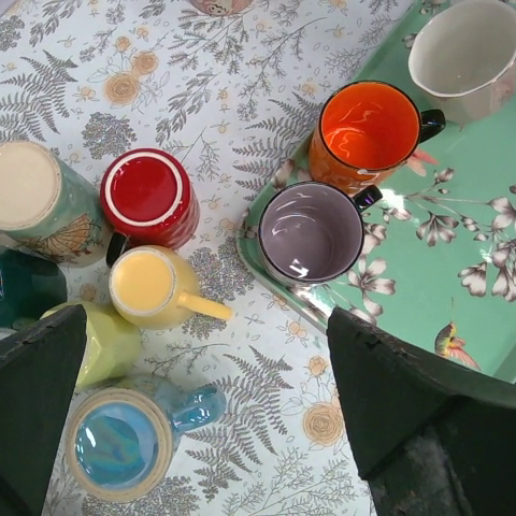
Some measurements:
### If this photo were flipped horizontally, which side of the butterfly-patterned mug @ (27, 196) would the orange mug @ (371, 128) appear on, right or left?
Left.

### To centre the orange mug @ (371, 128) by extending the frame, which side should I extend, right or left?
Right.

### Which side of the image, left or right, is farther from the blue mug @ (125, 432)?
Right.

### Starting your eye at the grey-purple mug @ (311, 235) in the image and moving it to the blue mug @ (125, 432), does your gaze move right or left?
Left.

